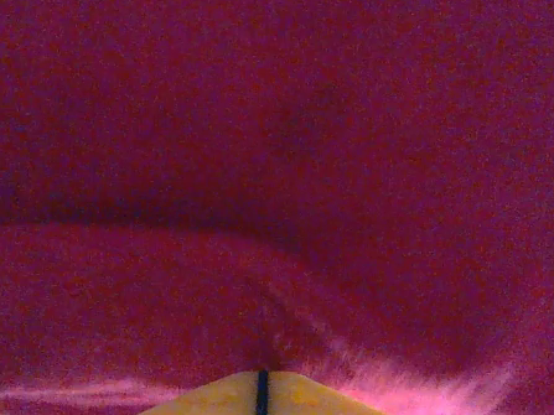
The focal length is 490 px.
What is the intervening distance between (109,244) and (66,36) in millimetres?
40

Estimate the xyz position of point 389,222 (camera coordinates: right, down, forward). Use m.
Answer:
(0.021, 0.003, 0.091)

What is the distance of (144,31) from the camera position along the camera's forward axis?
0.253ft

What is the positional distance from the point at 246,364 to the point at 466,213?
5.4 cm

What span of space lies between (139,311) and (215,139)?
1.69 inches

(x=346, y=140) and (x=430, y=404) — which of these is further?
(x=430, y=404)

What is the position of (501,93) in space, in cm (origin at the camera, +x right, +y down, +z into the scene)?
(3.5, -1.8, 7.7)

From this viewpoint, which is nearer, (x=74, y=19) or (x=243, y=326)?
(x=74, y=19)

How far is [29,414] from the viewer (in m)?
0.137

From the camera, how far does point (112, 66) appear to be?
3.16 inches

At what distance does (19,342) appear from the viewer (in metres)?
0.110

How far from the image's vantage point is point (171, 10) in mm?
75

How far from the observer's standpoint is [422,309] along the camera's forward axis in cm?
9.9

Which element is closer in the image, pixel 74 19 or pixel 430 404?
pixel 74 19

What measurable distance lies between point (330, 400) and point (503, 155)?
50mm

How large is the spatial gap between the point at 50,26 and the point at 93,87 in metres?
0.011

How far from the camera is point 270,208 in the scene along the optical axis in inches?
3.57

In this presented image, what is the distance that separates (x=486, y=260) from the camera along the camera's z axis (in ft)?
0.311

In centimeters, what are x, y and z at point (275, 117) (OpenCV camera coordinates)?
(0.0, -1.5, 8.2)

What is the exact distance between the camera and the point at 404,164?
0.085 meters
